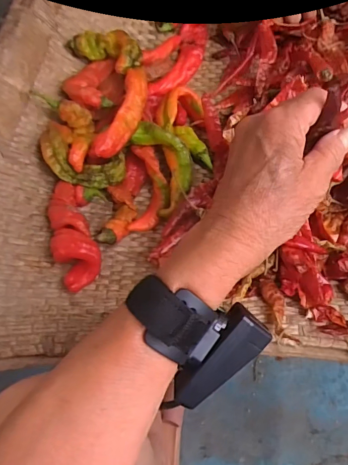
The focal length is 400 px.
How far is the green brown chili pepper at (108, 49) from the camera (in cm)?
44.0
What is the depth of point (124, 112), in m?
0.388
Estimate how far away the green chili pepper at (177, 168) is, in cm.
40.8
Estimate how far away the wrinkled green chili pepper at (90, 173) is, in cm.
38.5
